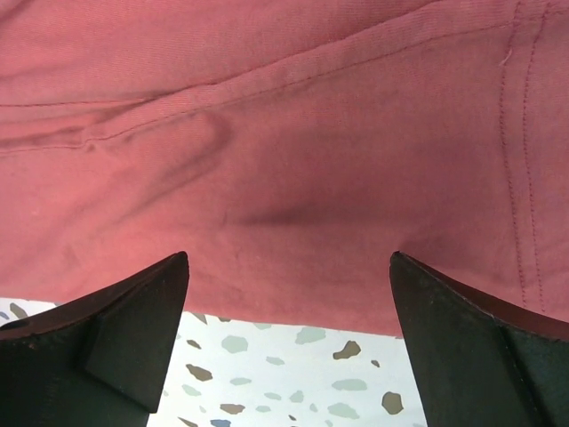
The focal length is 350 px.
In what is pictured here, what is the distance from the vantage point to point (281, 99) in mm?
138

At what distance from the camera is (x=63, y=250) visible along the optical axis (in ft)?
0.700

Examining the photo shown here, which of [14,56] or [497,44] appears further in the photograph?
[14,56]

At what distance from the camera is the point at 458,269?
0.154 m

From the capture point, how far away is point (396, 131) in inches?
5.23

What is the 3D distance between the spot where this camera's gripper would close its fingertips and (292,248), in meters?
0.021

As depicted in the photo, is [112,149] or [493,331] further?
[112,149]

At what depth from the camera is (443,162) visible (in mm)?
134

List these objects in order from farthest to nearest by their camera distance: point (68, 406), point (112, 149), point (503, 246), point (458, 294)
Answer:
point (112, 149)
point (503, 246)
point (458, 294)
point (68, 406)

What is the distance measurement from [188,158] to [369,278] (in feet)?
0.335

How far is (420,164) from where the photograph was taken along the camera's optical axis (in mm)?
136

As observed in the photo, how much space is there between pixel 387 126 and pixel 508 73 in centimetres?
4.2

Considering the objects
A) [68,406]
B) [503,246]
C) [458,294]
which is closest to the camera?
[68,406]

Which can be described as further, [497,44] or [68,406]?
[497,44]

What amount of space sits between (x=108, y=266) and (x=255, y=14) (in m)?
0.165

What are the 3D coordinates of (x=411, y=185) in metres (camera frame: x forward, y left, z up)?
(0.141, -0.048, 0.014)

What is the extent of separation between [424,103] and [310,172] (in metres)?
0.051

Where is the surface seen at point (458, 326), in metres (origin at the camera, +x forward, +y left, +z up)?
(0.089, -0.043, -0.028)

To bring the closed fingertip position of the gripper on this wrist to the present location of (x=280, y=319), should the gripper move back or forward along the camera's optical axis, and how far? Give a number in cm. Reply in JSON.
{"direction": "forward", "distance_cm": 4.6}

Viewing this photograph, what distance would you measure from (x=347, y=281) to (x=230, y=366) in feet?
0.359

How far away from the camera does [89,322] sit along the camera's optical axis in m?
0.077

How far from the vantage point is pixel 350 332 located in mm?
188

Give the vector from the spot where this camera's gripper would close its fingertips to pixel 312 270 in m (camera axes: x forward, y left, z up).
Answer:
(0.025, -0.012, -0.008)

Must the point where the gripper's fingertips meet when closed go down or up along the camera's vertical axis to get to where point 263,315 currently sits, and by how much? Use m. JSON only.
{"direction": "down", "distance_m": 0.036}

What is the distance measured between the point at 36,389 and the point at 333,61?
0.409 feet

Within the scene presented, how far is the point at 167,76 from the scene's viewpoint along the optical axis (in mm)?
144

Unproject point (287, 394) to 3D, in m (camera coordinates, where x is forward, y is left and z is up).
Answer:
(0.227, 0.003, -0.115)
